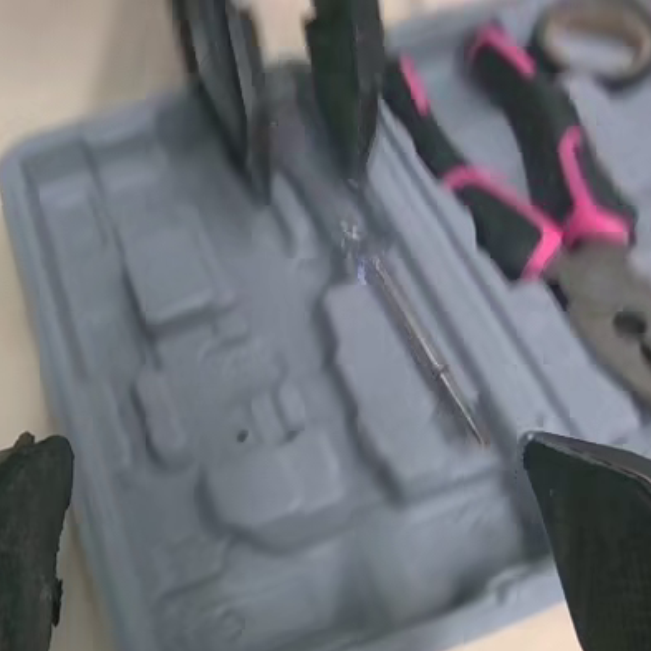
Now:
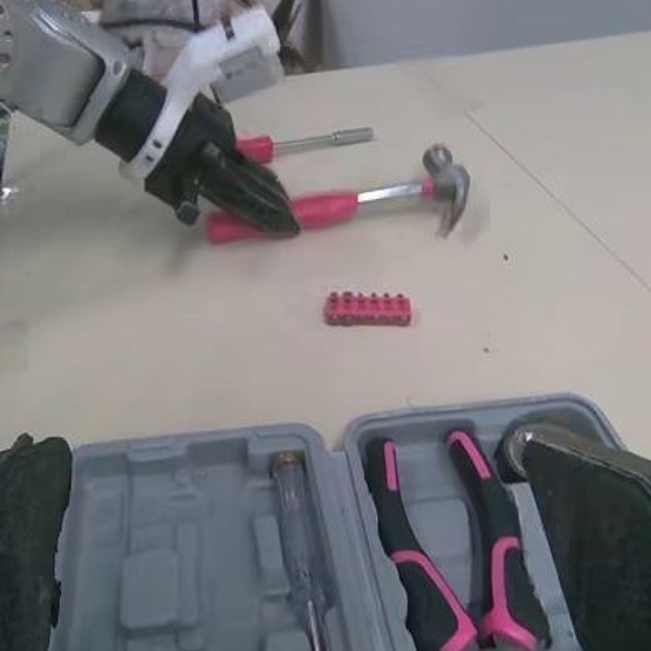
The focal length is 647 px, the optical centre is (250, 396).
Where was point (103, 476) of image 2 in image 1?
[60, 178]
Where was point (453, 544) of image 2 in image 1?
[503, 160]
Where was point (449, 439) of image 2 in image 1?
[473, 46]
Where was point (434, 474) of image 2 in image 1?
[461, 92]
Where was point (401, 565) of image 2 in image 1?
[459, 189]
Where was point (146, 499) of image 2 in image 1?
[122, 190]
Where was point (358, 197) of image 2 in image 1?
out of view
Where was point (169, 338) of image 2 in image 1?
[82, 12]
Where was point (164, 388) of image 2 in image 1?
[97, 70]
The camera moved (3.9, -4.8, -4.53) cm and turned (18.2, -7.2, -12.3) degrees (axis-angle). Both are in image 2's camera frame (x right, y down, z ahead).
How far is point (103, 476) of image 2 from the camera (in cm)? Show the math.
Match in image 1: (60, 178)
Lens distortion: small
Corrected for the turn = (60, 178) rotated by (-18.2, 7.2, 12.3) degrees = (179, 369)
Parallax in y = 369 - 476 = -107 px
Pixels from centre = 369 - 396 = -27 px
Depth = (focal length · move down - pixels from centre · move ahead) / parallax = (647 · (-4.8) - (-27) · (-4.53)) / (-107) = (-3105.6 - 122.31) / (-107) = -3227.91 / (-107) = 30.2 cm
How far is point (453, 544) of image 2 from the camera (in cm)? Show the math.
Match in image 1: (503, 160)
Lens distortion: small
Corrected for the turn = (503, 160) rotated by (-18.2, 7.2, 12.3) degrees = (610, 434)
Parallax in x = 610 - 453 = 157 px
Pixels from centre = 610 - 250 = 360 px
Depth = (focal length · move right - pixels from centre · move ahead) / parallax = (647 · 3.9 - 360 · (-4.53)) / 157 = (2523.3 - (-1630.8)) / 157 = 4154.1 / 157 = 26.5 cm
